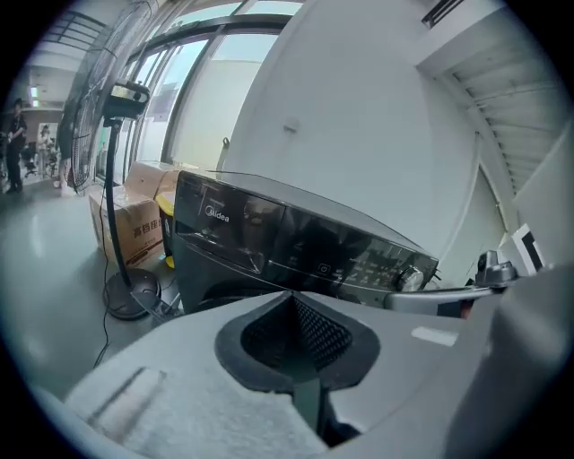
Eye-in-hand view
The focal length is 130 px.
How far off is the panel at (297, 247) from whoever took this picture? Answer in m. Tell me briefly. (Use none if it's out of view.)

About 0.198 m from the camera.

What's the depth of the point at (358, 247) in this frame? Answer in m. Tell me briefly.

It's 0.192 m away.

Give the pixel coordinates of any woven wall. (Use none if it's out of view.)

none

